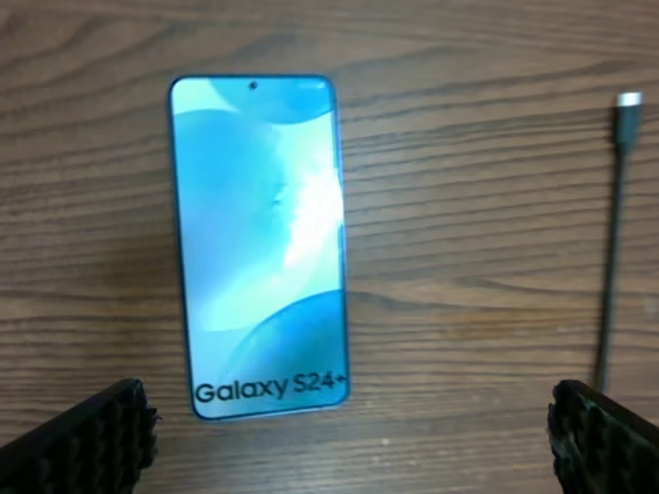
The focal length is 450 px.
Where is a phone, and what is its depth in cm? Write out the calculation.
Location: (258, 247)
Edge pixels: (250, 75), (275, 413)
Size in the image = sqrt((275 - 250)^2 + (413 - 75)^2) = 339 px
Actual size ≈ 15.8 cm
Depth = focal length * actual size / size in the image = 450 * 15.8 / 339 = 21.0 cm
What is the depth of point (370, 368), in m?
0.229
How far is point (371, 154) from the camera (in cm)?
22.3
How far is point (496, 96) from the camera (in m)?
0.233
